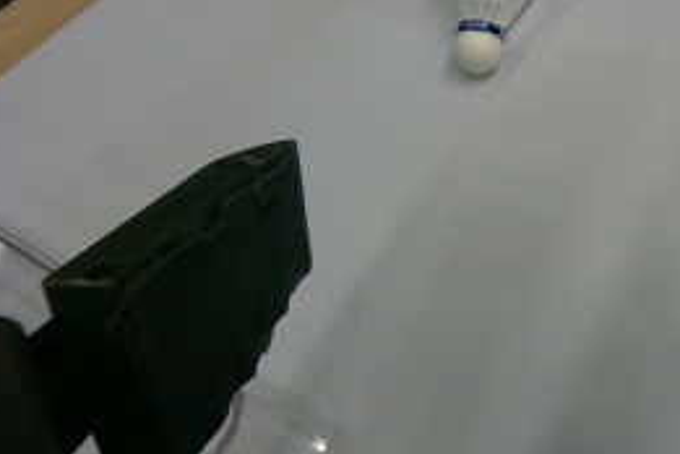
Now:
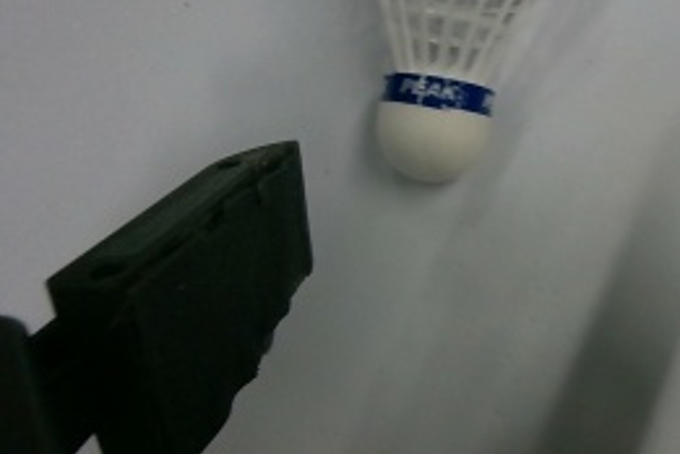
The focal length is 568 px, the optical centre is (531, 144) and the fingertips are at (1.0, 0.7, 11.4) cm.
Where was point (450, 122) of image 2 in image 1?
[482, 37]
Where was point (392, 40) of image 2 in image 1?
[461, 9]
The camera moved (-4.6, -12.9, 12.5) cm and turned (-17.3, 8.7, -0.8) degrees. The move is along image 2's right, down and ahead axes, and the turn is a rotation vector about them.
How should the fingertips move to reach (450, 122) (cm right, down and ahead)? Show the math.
In image 1: (482, 37)
Lens distortion: small
Without the rotation = (482, 37) rotated by (17.3, -8.7, 0.8) degrees = (385, -165)
Disparity in y = -165 - 122 = -287 px
Pixels from centre = -165 - 144 = -309 px
Depth = (focal length × move down - pixels from centre × move ahead) / disparity = (568 × (-12.9) - (-309) × 12.5) / (-287) = (-7327.2 - (-3862.5)) / (-287) = -3464.7 / (-287) = 12.1 cm
Right of the camera = (x - centre x) × depth / focal length = (450 - 531) × 12.1 / 568 = -1.7 cm
Down from the camera = (y - centre y) × depth / focal length = (122 - 144) × 12.1 / 568 = -0.5 cm
From the fingertips = (right, down, depth) - fingertips = (-1.7, -0.5, 12.1) - (1.0, 0.7, 11.4) = (-2.7, -1.2, 0.7) cm
Between the fingers? maybe
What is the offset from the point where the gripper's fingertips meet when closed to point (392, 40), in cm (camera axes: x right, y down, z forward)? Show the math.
In image 1: (461, 9)
Lens distortion: small
Without the rotation = (461, 9) rotated by (17.3, -8.7, 0.8) degrees = (358, -204)
Disparity in y = -204 - 40 = -244 px
Pixels from centre = -204 - 144 = -348 px
Depth = (focal length × move down - pixels from centre × move ahead) / disparity = (568 × (-12.9) - (-348) × 12.5) / (-244) = (-7327.2 - (-4350)) / (-244) = -2977.2 / (-244) = 12.2 cm
Right of the camera = (x - centre x) × depth / focal length = (392 - 531) × 12.2 / 568 = -3.0 cm
Down from the camera = (y - centre y) × depth / focal length = (40 - 144) × 12.2 / 568 = -2.2 cm
From the fingertips = (right, down, depth) - fingertips = (-3.0, -2.2, 12.2) - (1.0, 0.7, 11.4) = (-4.0, -2.9, 0.8) cm
Between the fingers? no
